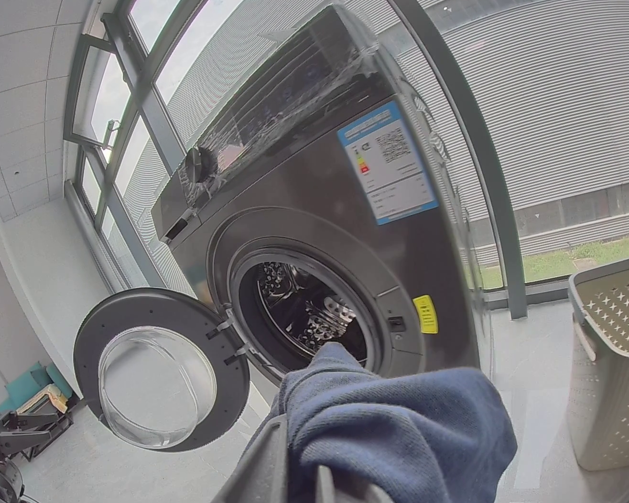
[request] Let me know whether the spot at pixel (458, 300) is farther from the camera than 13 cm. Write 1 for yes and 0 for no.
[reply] 1
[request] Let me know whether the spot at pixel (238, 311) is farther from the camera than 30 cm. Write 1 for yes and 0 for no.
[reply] 1
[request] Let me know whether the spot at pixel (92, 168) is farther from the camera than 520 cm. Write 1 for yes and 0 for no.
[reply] 0
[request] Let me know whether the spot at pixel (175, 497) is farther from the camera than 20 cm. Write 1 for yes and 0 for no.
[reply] 1
